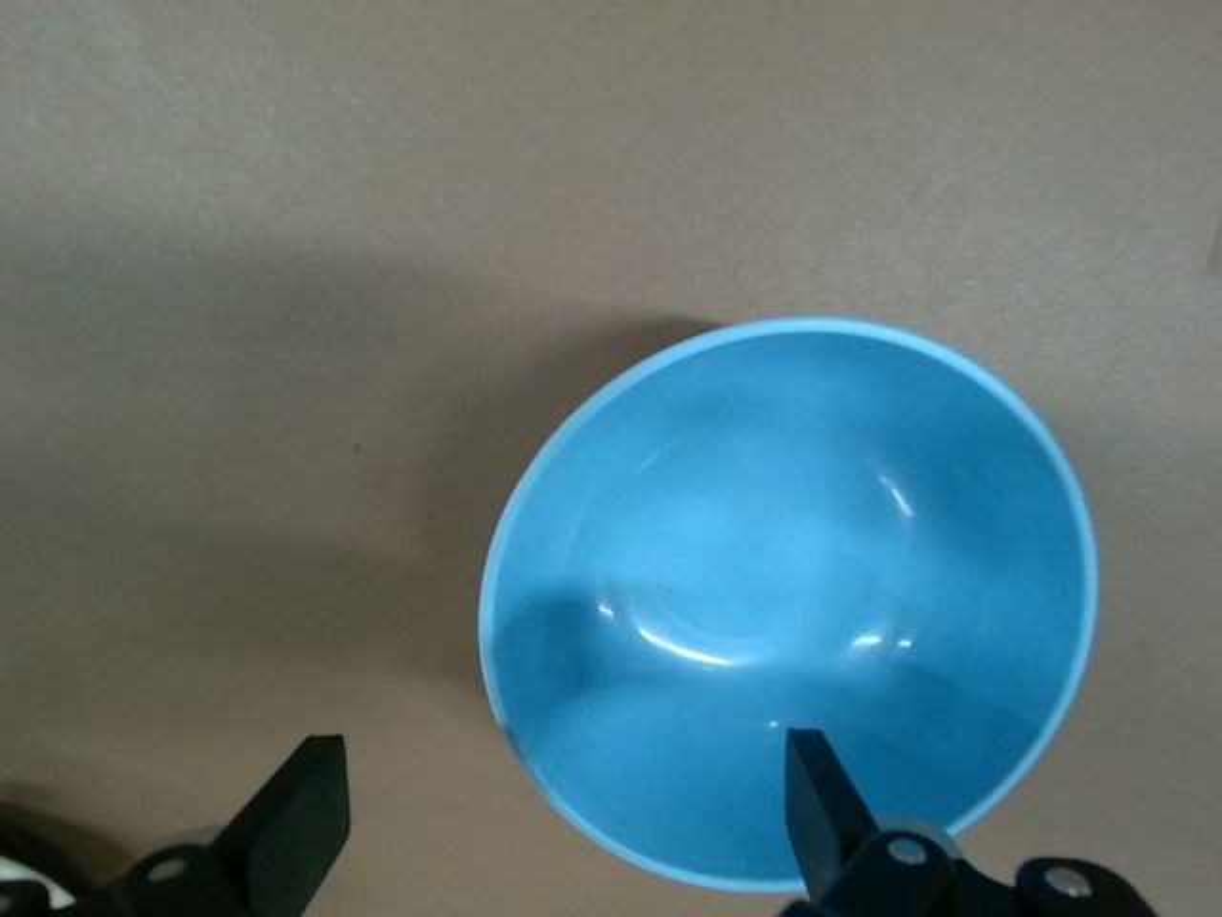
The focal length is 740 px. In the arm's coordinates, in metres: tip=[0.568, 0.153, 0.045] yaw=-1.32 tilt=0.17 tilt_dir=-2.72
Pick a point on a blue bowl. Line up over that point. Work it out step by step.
Blue bowl: at (804, 524)
Spot straight below the gripper: (573, 687)
Error right in the image ~ 0.065 m
Error up in the image ~ 0.033 m
Image right, in the arm's axes = (cos(yaw), sin(yaw)) = (cos(-1.32), sin(-1.32)) = (0.248, -0.969)
Image up, in the arm's axes = (-sin(yaw), cos(yaw)) = (0.969, 0.248)
Move = error right * image right + error up * image up = 0.065 * (0.248, -0.969) + 0.033 * (0.969, 0.248) = (0.048, -0.055) m
New position = tip + move = (0.568, 0.153) + (0.048, -0.055) = (0.616, 0.098) m
Length of the move = sqrt(0.048**2 + (-0.055)**2) = 0.073 m
Lined up before the move (within 0.02 m)? 0.073 >= 0.02, so no
